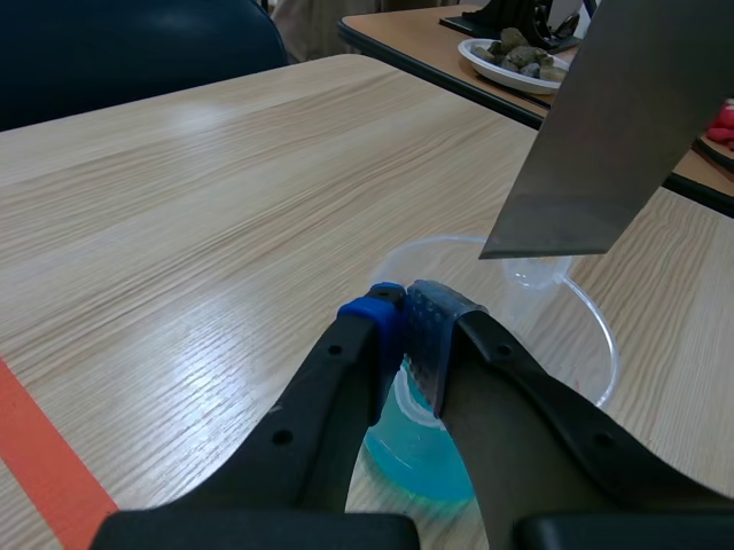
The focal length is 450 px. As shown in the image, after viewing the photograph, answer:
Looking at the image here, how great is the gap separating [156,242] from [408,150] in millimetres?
246

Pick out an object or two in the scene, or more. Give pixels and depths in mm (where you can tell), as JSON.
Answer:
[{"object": "beaker wall", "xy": [505, 269]}, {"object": "plate", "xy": [501, 76], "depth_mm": 575}]

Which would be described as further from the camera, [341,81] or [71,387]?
[341,81]

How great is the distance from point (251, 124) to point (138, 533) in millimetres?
418

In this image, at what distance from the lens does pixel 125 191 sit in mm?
317

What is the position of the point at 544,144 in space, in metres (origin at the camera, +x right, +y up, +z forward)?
(0.040, 0.032, 0.103)

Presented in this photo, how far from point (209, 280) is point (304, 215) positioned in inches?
3.57

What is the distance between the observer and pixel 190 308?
0.253 metres

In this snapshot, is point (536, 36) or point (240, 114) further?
point (536, 36)

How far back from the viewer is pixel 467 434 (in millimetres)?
100

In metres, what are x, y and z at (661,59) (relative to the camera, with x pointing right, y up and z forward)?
(0.058, 0.045, 0.089)

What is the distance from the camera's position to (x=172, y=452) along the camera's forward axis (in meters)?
0.195

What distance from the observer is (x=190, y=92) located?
17.40 inches

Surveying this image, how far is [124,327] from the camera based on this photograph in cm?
23.7

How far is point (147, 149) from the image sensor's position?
35.9 centimetres

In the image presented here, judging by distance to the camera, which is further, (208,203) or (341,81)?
(341,81)

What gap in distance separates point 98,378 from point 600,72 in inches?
9.18

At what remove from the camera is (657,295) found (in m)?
0.333
